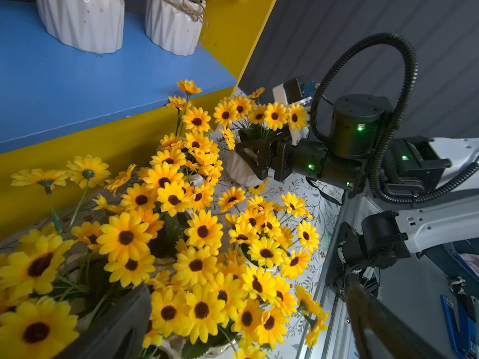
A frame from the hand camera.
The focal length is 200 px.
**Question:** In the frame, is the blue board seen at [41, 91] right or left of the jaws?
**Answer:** Left.

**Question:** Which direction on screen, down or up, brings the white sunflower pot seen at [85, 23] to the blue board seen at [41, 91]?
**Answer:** Down.

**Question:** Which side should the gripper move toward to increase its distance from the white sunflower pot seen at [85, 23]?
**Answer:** Right.

